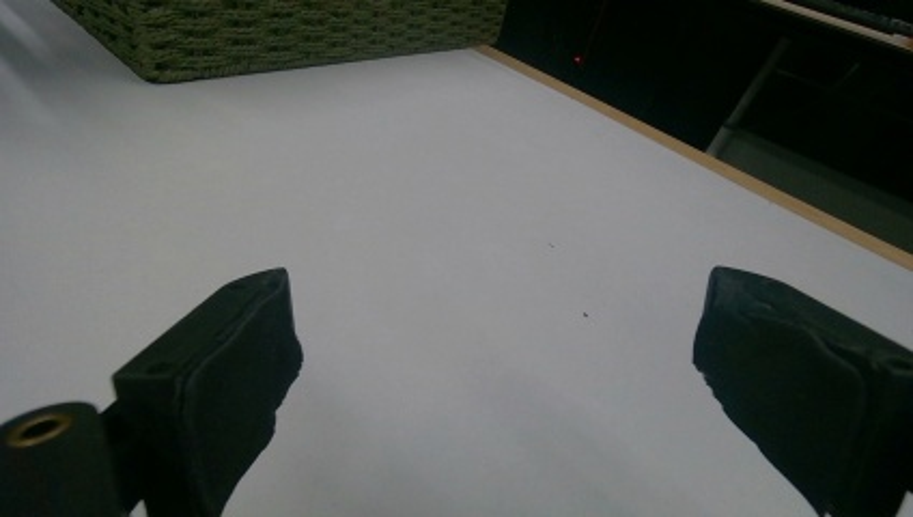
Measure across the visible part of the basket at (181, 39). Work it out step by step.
Real span ≈ 35.8 cm
Edge pixels: (100, 40), (494, 40)
Apparent span = 494 - 100 = 394 px
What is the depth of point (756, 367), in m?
0.078
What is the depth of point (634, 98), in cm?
164.8
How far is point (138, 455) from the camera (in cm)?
6.0
